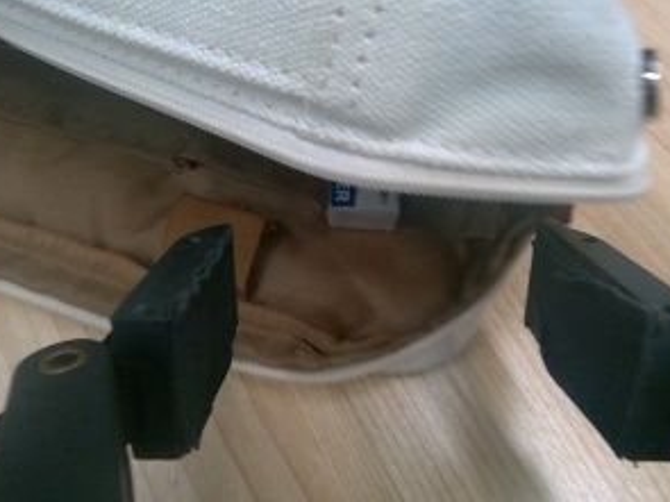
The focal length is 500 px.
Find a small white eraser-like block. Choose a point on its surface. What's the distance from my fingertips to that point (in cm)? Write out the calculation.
Where the fingertips would meet: pixel (378, 257), depth ≈ 11.2 cm
Small white eraser-like block: pixel (362, 210), depth ≈ 12.6 cm
Forward = object depth − fingertip depth = 12.6 − 11.2 = 1.4 cm
Right of the fingertips ≈ -0.3 cm
Down from the fingertips ≈ -1.1 cm
Distance = √(forward² + right² + down²) = √(1.4² + (-0.3)² + (-1.1)²) = 1.8 cm
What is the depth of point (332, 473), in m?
0.116
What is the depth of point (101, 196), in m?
0.144
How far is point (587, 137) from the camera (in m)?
0.071
